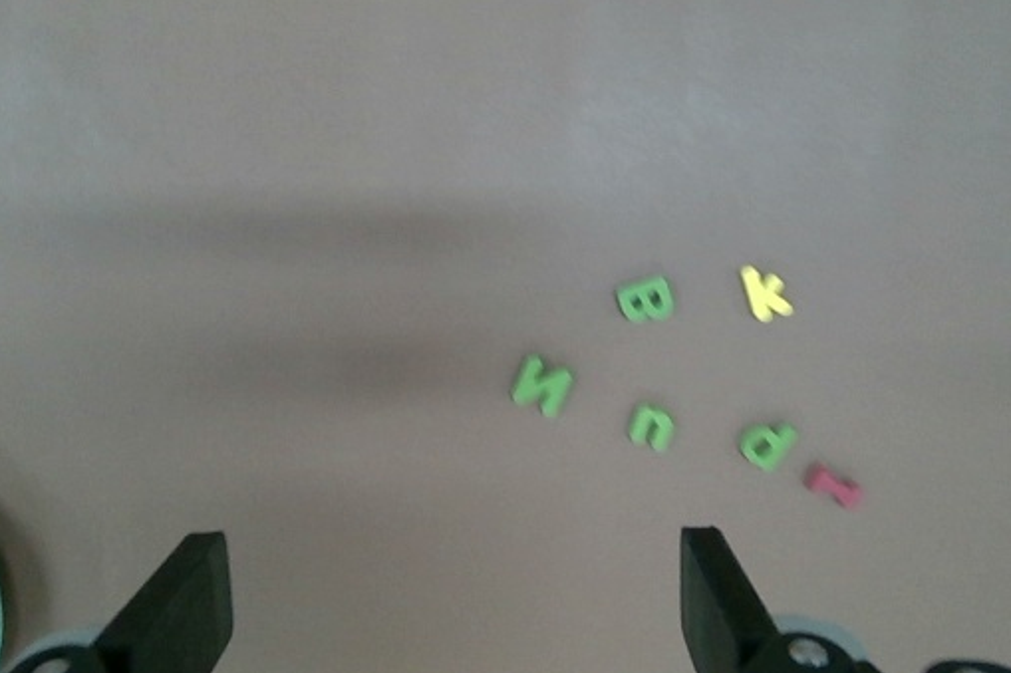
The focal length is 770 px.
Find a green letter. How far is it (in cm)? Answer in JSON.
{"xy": [539, 386], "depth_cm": 49.2}
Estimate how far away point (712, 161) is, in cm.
47.6
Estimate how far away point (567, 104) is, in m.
0.47
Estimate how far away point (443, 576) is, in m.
0.51
